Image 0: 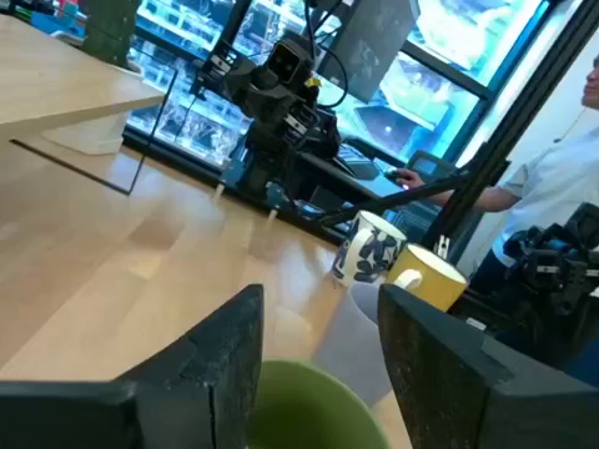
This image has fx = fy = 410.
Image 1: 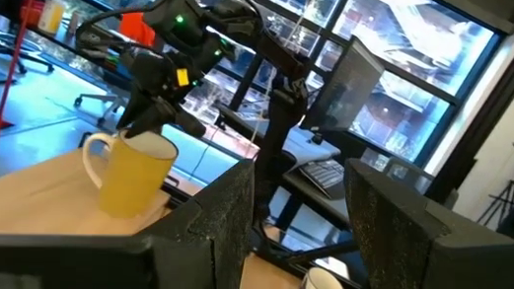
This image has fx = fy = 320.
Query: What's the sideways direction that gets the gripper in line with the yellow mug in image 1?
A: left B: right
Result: A: left
